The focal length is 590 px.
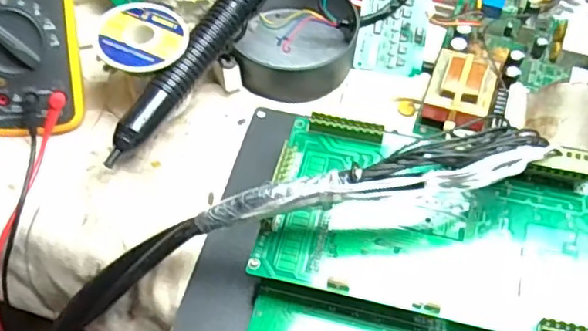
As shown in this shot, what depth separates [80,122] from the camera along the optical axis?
43.4cm

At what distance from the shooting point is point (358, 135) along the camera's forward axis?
1.306 ft

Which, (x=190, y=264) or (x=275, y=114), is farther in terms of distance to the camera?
(x=275, y=114)

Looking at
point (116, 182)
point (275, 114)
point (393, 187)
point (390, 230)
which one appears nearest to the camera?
point (393, 187)

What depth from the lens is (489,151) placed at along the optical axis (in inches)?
13.32

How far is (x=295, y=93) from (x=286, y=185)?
0.157m

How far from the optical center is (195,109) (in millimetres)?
463

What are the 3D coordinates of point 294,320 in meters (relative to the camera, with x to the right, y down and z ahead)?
(0.000, 0.094, 0.357)

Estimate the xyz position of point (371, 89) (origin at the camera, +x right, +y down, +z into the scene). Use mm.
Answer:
(64, -63, 490)

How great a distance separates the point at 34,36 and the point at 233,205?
7.34 inches

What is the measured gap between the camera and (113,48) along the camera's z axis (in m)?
0.410

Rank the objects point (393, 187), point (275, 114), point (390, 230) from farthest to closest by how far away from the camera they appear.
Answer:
point (275, 114)
point (390, 230)
point (393, 187)

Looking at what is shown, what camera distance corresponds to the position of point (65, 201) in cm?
40.3

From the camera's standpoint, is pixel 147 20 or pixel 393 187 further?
pixel 147 20

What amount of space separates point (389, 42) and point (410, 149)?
187mm

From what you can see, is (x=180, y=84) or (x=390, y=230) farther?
(x=180, y=84)

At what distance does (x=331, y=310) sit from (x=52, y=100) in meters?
0.237

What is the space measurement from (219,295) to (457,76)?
237 millimetres

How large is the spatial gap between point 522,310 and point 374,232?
9.4 centimetres

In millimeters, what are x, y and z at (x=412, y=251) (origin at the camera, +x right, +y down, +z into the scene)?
(71, 52, 355)

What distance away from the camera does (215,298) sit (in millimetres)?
378

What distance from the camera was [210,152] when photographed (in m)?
0.439

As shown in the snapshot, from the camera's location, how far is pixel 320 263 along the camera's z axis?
35.1 centimetres
